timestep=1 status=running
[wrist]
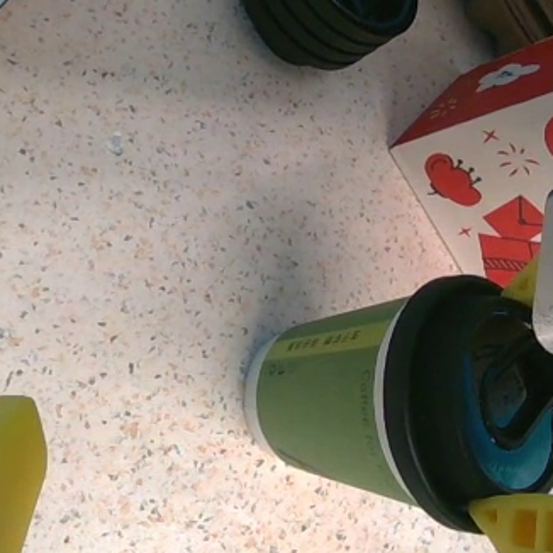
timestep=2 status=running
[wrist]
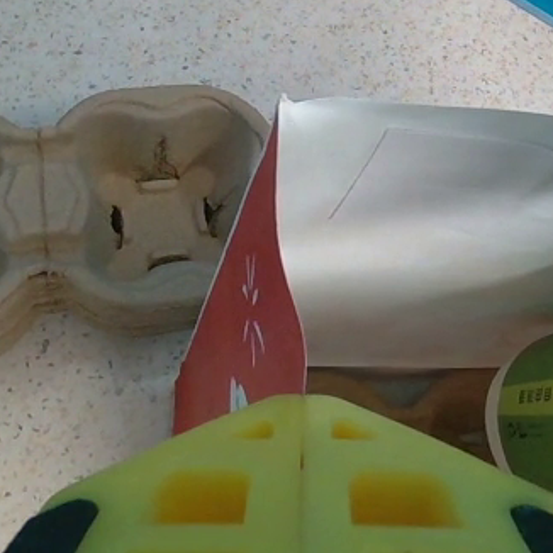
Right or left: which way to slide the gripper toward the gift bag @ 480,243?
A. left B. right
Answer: B
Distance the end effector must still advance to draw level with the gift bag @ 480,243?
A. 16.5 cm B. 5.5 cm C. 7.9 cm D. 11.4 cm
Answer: C
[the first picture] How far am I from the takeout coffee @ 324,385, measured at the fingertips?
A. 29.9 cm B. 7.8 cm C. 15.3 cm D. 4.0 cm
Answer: C
